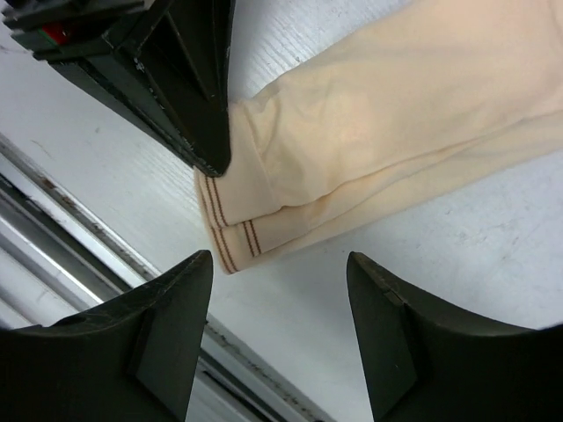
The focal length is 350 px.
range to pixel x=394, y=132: 182 millimetres
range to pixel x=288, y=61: 189 millimetres
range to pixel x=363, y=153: 182 millimetres
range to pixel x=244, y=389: 232 millimetres
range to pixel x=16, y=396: 46 millimetres
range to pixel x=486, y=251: 204 millimetres
